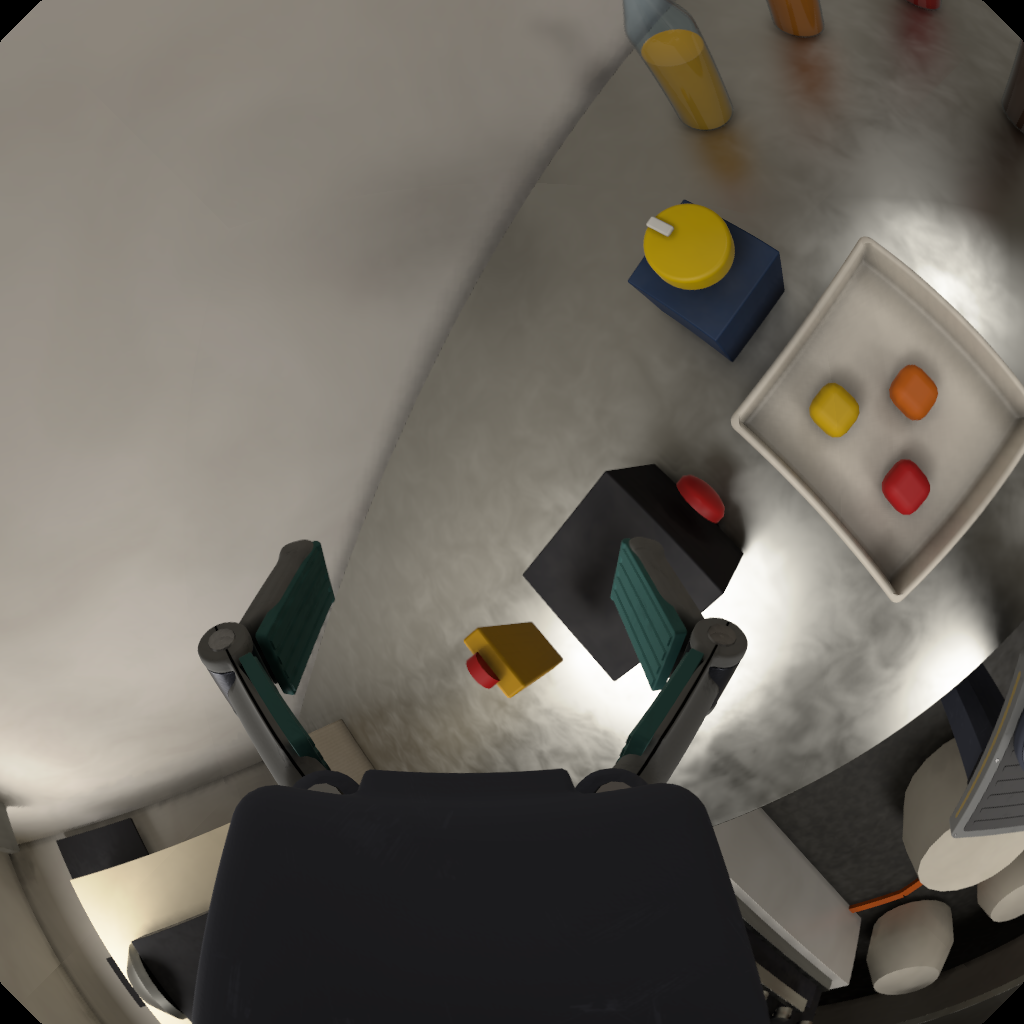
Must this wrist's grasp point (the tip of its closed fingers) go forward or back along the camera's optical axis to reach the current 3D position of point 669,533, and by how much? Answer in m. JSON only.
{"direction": "forward", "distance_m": 0.182}

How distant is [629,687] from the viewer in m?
0.500

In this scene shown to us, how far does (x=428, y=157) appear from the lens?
1.254 ft

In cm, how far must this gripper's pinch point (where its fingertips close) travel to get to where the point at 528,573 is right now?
27.9

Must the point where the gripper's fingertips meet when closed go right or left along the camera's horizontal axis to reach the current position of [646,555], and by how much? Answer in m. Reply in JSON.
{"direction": "right", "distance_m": 0.054}

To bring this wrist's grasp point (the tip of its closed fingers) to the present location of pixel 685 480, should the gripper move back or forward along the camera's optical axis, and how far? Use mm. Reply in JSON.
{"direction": "forward", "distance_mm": 209}

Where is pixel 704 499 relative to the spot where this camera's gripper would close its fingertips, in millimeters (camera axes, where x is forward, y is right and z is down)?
(193, 175, -29)

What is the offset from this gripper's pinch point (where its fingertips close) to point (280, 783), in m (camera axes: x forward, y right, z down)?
(-0.072, -0.033, 0.035)

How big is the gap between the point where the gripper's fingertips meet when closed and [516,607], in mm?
480

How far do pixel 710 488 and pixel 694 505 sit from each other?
0.029 meters

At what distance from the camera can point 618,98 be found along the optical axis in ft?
1.169

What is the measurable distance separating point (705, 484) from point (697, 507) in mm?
29

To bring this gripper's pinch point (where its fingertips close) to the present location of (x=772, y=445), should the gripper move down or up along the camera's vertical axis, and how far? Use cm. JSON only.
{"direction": "up", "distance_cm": 8.4}

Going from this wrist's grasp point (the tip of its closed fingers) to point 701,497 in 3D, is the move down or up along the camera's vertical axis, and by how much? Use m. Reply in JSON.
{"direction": "up", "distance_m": 0.031}

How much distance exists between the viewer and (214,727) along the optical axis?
3.572 feet

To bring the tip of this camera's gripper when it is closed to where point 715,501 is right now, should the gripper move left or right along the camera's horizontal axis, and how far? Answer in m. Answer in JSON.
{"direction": "right", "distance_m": 0.188}

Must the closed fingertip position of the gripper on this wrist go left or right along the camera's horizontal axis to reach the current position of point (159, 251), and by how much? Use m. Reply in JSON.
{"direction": "left", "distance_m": 0.352}

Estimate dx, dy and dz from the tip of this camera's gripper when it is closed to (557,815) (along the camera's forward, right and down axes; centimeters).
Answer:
(-9.0, 1.9, 2.1)

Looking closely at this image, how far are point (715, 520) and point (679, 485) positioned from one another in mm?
44

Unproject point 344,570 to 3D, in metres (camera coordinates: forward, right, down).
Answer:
(0.984, -0.418, 0.146)
